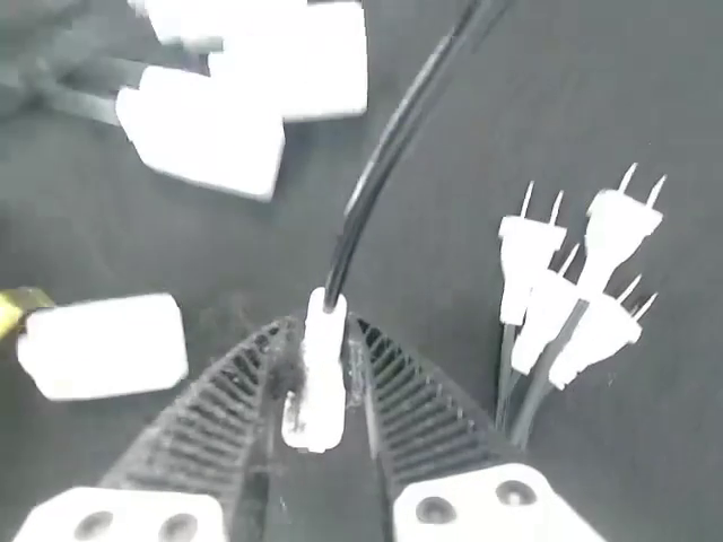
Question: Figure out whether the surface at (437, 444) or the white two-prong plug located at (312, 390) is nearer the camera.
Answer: surface at (437, 444)

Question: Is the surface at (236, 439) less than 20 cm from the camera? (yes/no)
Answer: Yes

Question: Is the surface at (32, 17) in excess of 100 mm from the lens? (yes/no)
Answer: Yes

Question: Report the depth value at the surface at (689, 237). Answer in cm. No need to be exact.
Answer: 22

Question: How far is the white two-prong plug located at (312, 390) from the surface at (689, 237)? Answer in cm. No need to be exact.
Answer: 18

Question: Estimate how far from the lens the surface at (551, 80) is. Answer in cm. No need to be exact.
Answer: 21

